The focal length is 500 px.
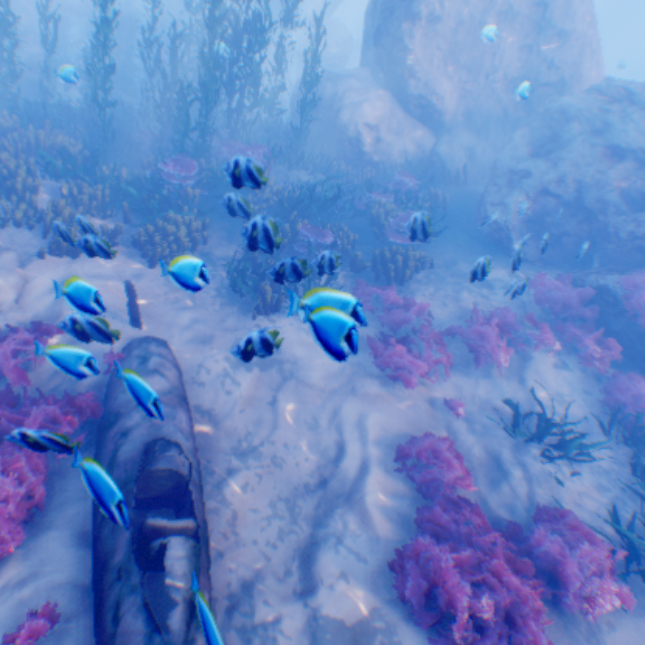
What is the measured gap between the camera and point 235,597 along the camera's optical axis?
5989mm

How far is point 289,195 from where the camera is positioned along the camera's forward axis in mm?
13302

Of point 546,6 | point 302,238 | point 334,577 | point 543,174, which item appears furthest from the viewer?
point 546,6

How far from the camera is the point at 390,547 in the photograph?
7230 millimetres

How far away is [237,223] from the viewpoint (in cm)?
1280

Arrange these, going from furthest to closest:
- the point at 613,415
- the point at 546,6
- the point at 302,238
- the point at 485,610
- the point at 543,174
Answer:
the point at 546,6 > the point at 543,174 > the point at 302,238 > the point at 613,415 > the point at 485,610

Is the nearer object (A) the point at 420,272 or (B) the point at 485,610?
(B) the point at 485,610

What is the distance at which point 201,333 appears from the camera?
988 centimetres

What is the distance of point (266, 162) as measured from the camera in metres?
13.8

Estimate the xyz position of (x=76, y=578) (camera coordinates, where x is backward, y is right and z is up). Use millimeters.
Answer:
(-5725, -2759, -2814)

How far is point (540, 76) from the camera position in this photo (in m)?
17.6

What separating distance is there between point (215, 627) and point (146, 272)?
28.2ft

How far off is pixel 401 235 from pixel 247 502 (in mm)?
8728

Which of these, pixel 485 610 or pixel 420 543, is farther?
pixel 420 543

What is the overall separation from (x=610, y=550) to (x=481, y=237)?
891 cm

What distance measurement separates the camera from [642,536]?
875cm

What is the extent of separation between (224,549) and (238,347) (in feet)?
9.67

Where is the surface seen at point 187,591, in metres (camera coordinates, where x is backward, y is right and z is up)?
(-5.00, -1.32, -2.53)

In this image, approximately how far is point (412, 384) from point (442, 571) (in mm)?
3754

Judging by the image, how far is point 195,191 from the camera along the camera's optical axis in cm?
1225

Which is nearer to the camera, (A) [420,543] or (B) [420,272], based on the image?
(A) [420,543]

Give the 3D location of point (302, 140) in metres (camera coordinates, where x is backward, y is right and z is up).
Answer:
(-15.48, -0.68, 5.93)

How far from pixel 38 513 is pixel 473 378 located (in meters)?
8.03
